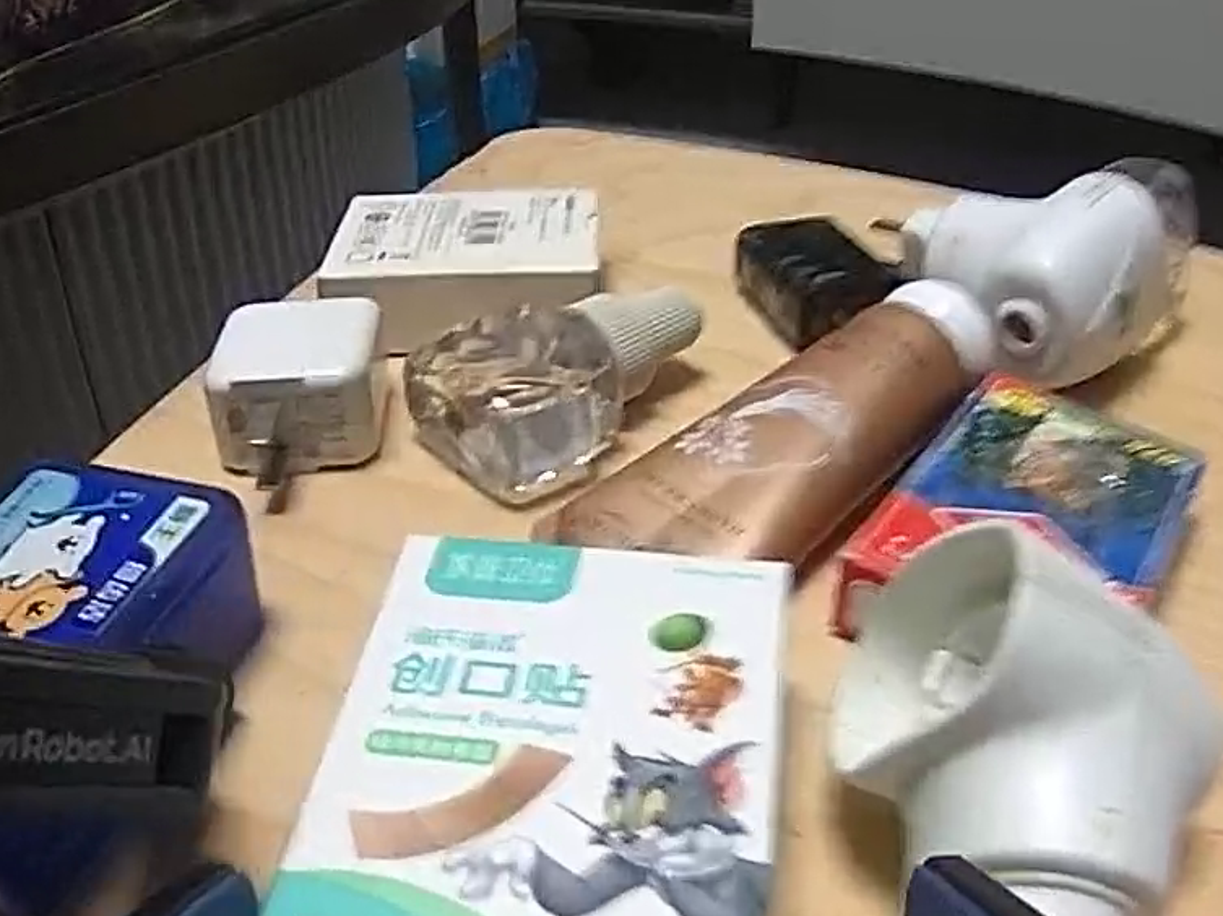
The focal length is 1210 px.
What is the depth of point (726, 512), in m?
0.246
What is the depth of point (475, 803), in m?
0.169
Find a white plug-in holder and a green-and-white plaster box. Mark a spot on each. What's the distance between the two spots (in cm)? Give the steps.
White plug-in holder: at (1037, 736), depth ≈ 15.7 cm
Green-and-white plaster box: at (557, 833), depth ≈ 16.4 cm
Offset in the image plane ≈ 6.7 cm
Depth offset = 16.4 - 15.7 = 0.7 cm
Total distance = √(offset in the image plane² + depth offset²) = √(6.7² + 0.7²) = 6.7 cm
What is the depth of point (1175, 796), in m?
0.165
